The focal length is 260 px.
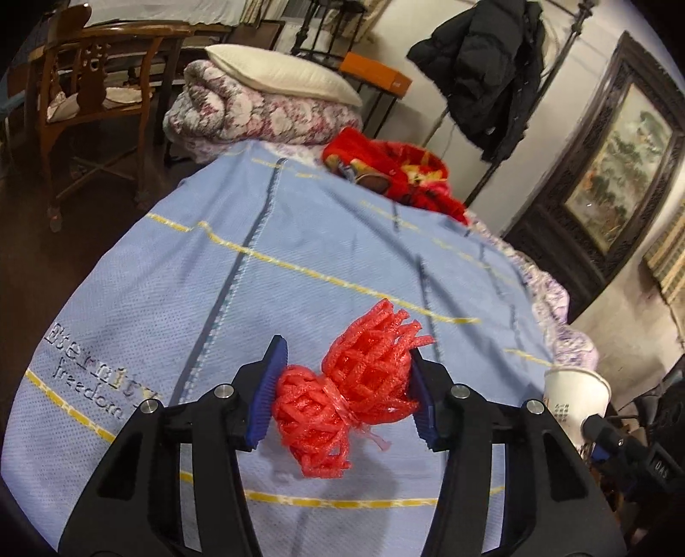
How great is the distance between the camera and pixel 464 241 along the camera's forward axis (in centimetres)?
37.9

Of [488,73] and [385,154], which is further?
[385,154]

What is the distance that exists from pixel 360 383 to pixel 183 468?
0.095 metres

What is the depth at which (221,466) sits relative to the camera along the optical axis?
43 mm

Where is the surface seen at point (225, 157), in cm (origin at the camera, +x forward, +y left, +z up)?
(26.8, 14.0, 13.7)

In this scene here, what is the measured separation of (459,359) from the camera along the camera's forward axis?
19.7cm

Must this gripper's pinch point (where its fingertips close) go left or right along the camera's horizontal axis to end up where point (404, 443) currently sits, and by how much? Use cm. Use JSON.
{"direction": "right", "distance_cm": 3.7}

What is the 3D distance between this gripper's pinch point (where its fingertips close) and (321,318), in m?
0.047

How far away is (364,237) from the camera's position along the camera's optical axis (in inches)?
10.31

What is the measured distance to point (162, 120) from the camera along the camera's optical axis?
1017 millimetres

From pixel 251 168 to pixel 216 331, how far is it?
20.4 centimetres

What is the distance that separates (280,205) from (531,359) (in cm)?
32.6

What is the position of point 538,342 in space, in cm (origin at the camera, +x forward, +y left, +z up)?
(26.9, -25.5, -9.0)

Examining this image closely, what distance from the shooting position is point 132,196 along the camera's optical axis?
79.4cm

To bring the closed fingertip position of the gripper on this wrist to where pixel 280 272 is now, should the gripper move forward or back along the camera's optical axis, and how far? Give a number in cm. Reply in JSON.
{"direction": "forward", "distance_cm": 5.8}

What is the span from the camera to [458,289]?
0.270 m

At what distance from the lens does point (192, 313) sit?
0.137 m

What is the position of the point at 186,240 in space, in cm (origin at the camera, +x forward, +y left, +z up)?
(16.8, 11.6, 2.5)

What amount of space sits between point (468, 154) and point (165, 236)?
4.578 feet

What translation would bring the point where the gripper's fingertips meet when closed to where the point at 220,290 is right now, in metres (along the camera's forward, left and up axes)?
(0.026, 0.079, 0.024)

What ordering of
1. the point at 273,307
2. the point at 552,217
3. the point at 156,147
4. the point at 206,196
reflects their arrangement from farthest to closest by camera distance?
the point at 156,147 → the point at 552,217 → the point at 206,196 → the point at 273,307

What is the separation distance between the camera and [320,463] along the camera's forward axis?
0.075m

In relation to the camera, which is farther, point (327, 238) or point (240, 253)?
point (327, 238)

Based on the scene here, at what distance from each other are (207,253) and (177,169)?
122.0 centimetres

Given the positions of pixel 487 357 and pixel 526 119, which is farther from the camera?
pixel 526 119

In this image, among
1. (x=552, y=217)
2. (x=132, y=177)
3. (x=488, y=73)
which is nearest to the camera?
(x=488, y=73)

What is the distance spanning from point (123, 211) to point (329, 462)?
3.647ft
